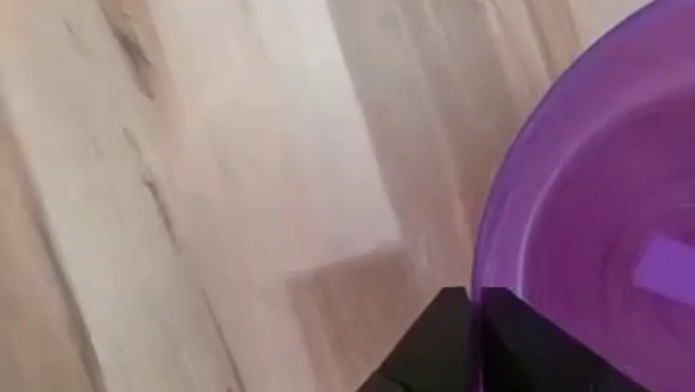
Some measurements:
Prompt: Depth to the point at [6, 101], please.
A: 19.4 cm
B: 9.5 cm
Response: A: 19.4 cm

Prompt: If you stretched a string from the point at [127, 317] straight to the point at [133, 266], how long would it be (cm)?
Response: 1.5 cm

Prompt: Estimate the extra distance from the camera to the point at [343, 165] compared with the point at [596, 309].
A: 2.9 cm
B: 13.6 cm
C: 6.2 cm
Response: A: 2.9 cm

Prompt: I want to know how far the point at [321, 357] is from the camera.
A: 4.9 cm
B: 17.3 cm
C: 9.2 cm
Response: B: 17.3 cm

Prompt: Give the depth of the point at [70, 216] relative to the camera.
A: 38.6 cm
B: 78.5 cm
C: 19.0 cm
Response: C: 19.0 cm

Prompt: More than 10 cm between the camera and the point at [127, 317]?
A: Yes
B: No
Response: A: Yes

Prompt: Between the point at [6, 101] and the point at [343, 165], what's the distance?
A: 2.3 cm
B: 10.0 cm
C: 4.8 cm
Response: B: 10.0 cm

Prompt: Need depth of the point at [133, 266] from the camera.
A: 9.7 cm
B: 18.6 cm
Response: B: 18.6 cm

